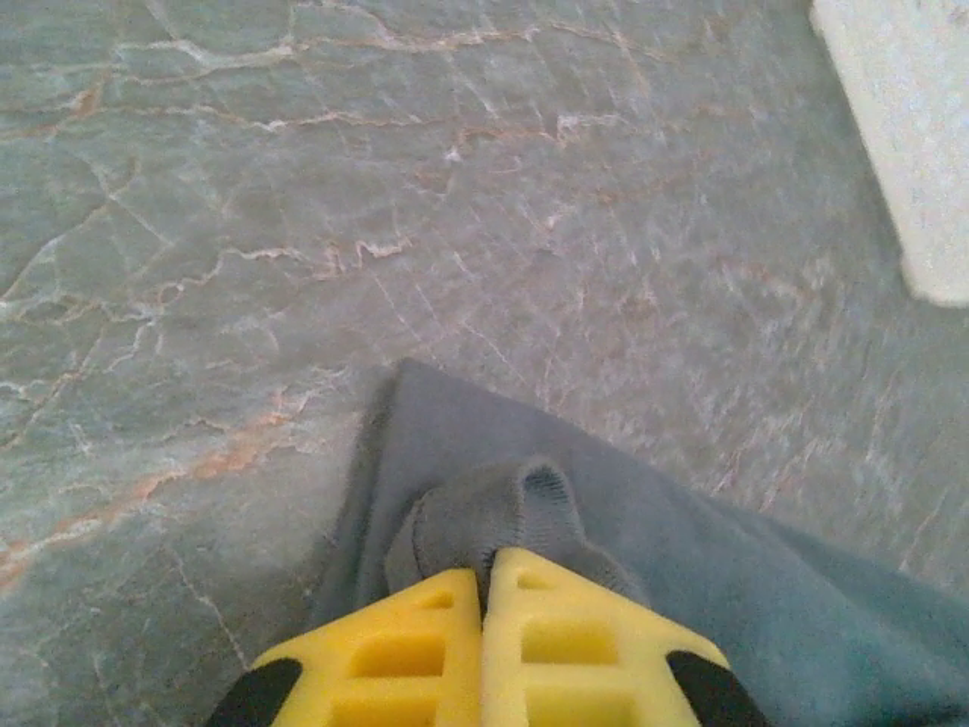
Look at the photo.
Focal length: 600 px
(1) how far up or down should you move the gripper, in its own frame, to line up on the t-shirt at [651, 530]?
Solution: 4.7 cm down
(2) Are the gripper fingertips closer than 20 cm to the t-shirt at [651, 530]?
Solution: yes
